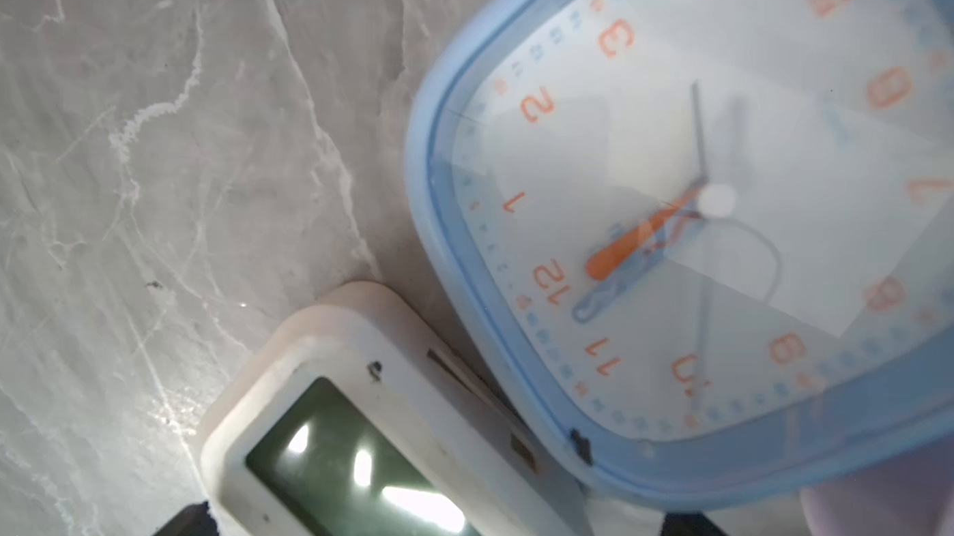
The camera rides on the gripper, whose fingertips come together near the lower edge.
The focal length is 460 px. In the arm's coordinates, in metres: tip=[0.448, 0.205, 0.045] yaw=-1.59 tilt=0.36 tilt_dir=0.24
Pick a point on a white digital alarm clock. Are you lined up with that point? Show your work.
White digital alarm clock: pixel (398, 502)
Spot straight below the gripper: (441, 532)
Gap right in the picture ≈ -0.009 m
Gap up in the picture ≈ 0.006 m
Picture right, in the arm's axes = (cos(yaw), sin(yaw)) = (cos(-1.59), sin(-1.59)) = (-0.019, -1.000)
Picture up, in the arm's axes = (-sin(yaw), cos(yaw)) = (1.000, -0.019)
Move = gap right * picture right + gap up * picture up = -0.009 * (-0.019, -1.000) + 0.006 * (1.000, -0.019) = (0.006, 0.009) m
Goal = tip + move = (0.448, 0.205) + (0.006, 0.009) = (0.454, 0.214) m
Distance to move = sqrt(0.006^2 + 0.009^2) = 0.011 m
Lined up (within 0.02 m)? 0.011 < 0.02, so yes
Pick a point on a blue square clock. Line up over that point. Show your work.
Blue square clock: pixel (753, 188)
Spot straight below the gripper: (441, 532)
Gap right in the picture ≈ 0.052 m
Gap up in the picture ≈ 0.066 m
Picture right, in the arm's axes = (cos(yaw), sin(yaw)) = (cos(-1.59), sin(-1.59)) = (-0.019, -1.000)
Picture up, in the arm's axes = (-sin(yaw), cos(yaw)) = (1.000, -0.019)
Move = gap right * picture right + gap up * picture up = 0.052 * (-0.019, -1.000) + 0.066 * (1.000, -0.019) = (0.065, -0.053) m
Goal = tip + move = (0.448, 0.205) + (0.065, -0.053) = (0.513, 0.152) m
Distance to move = sqrt(0.065^2 + (-0.053)^2) = 0.084 m
Lined up before moving (within 0.02 m)? 0.084 >= 0.02, so no
